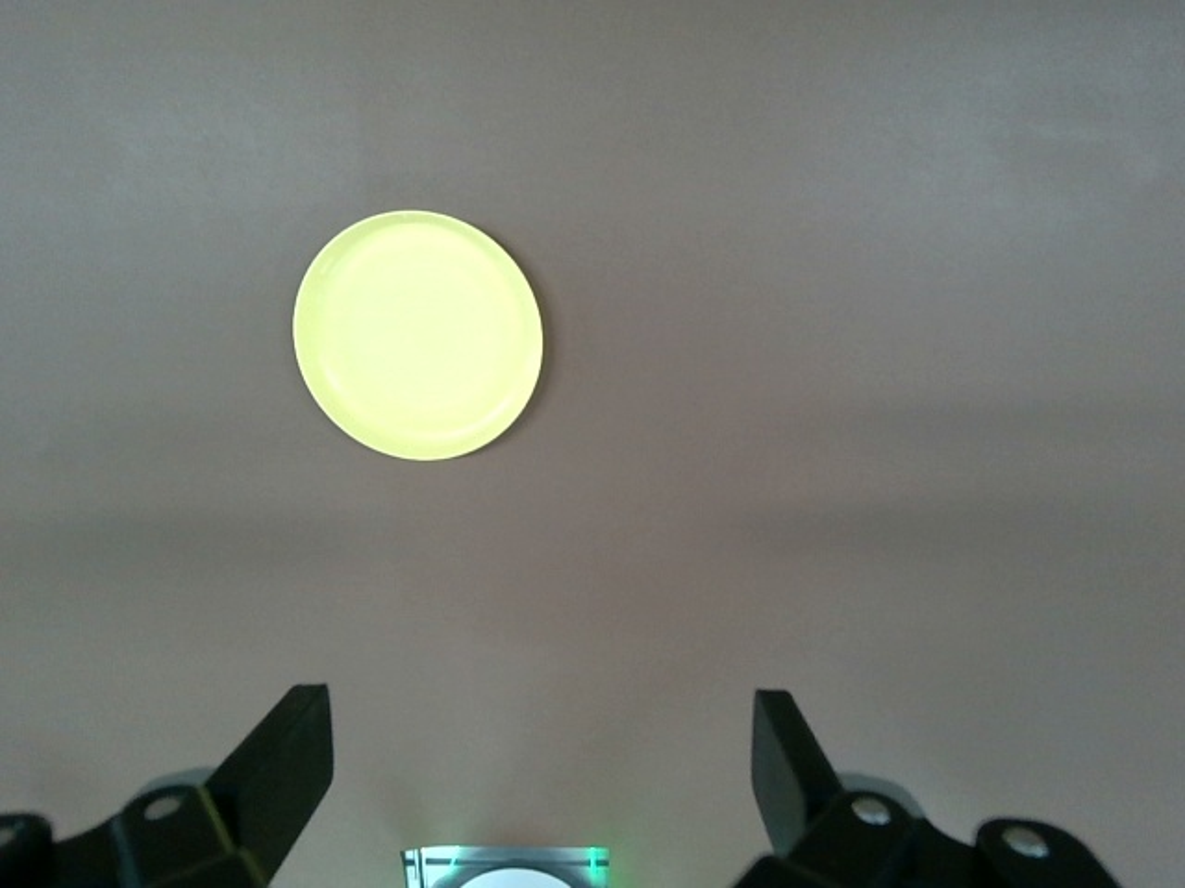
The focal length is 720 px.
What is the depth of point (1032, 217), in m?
0.52
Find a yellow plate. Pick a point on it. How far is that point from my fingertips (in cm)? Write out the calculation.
Where the fingertips would meet: pixel (549, 707), depth ≈ 16.4 cm
Yellow plate: pixel (417, 332), depth ≈ 54.6 cm
Forward = object depth - fingertip depth = 54.6 - 16.4 = 38.2 cm
Right of the fingertips ≈ -12.6 cm
Down from the fingertips ≈ -14.7 cm
Total distance = √(forward² + right² + down²) = √(38.2² + (-12.6)² + (-14.7)²) = 42.8 cm
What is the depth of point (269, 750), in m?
0.12
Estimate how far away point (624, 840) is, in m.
0.68
